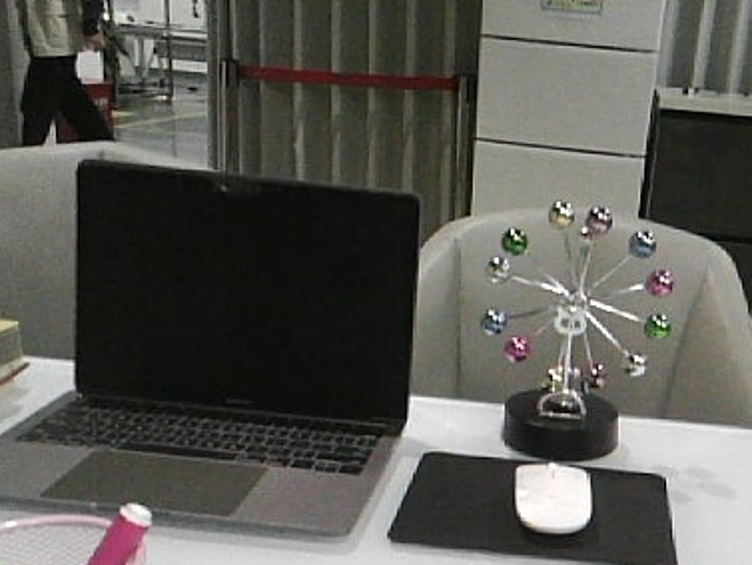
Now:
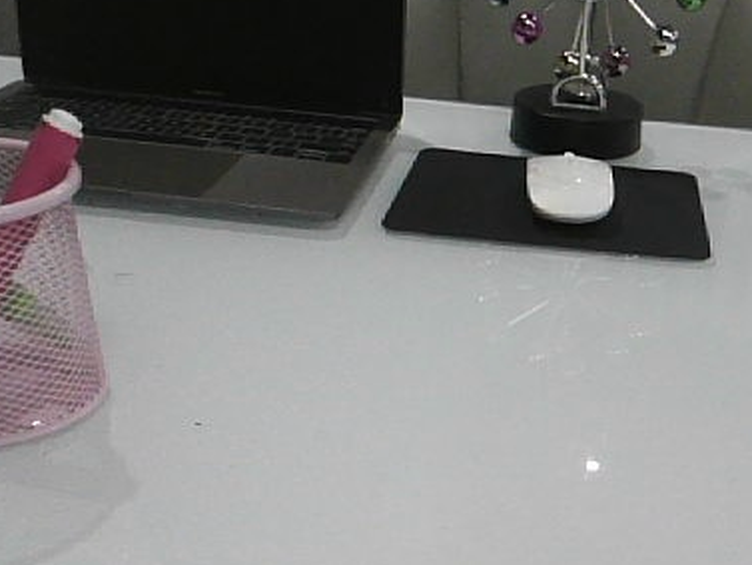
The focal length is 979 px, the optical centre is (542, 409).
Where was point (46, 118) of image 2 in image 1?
[123, 511]
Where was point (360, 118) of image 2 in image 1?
[370, 424]
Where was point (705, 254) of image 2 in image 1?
[672, 563]
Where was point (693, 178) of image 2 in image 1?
[662, 480]
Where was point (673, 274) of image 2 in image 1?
out of view
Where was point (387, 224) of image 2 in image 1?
[393, 536]
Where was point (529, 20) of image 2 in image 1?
[519, 344]
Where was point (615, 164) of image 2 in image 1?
[593, 467]
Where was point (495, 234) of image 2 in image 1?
[487, 545]
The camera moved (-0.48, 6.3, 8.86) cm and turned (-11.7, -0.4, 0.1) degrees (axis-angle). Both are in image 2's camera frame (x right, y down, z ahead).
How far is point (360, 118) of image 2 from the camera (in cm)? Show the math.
Same point in image 1: (370, 424)
Lens distortion: small
Corrected for the turn = (370, 424) rotated by (11.7, 0.4, -0.1) degrees = (374, 222)
Parallax in y = 222 - 118 = 104 px
Pixels from centre = 222 - 409 = -187 px
Depth = (focal length * move down - pixels from centre * move ahead) / parallax = (979 * 6.3 - (-187) * 8.86) / 104 = (6167.7 - (-1656.82)) / 104 = 7824.52 / 104 = 75.2 cm
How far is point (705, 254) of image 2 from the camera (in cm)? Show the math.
Same point in image 1: (672, 563)
Lens distortion: small
Corrected for the turn = (672, 563) rotated by (11.7, 0.4, -0.1) degrees = (678, 362)
Parallax in y = 362 - 254 = 108 px
Pixels from centre = 362 - 409 = -47 px
Depth = (focal length * move down - pixels from centre * move ahead) / parallax = (979 * 6.3 - (-47) * 8.86) / 108 = (6167.7 - (-416.42)) / 108 = 6584.12 / 108 = 61.0 cm
